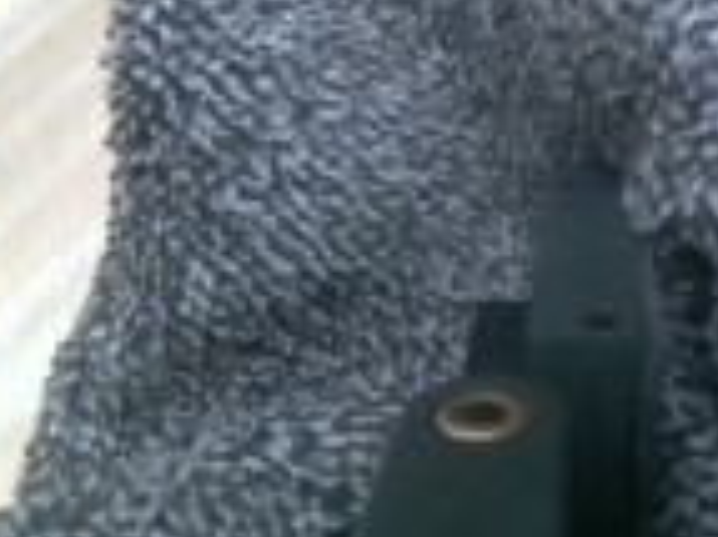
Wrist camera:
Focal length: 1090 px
Measured from the camera, the grey cloth seen at 534,27 is 3.7 in away.
Measured from the camera, pixel 584,338 is 2.8 in away.
Measured from the camera, pixel 338,12 is 4.4 in away.
Measured from the camera, pixel 283,519 is 3.7 in away.
Measured from the camera, pixel 700,112 is 3.1 in away.
Measured from the camera, pixel 549,409 is 2.6 in away.
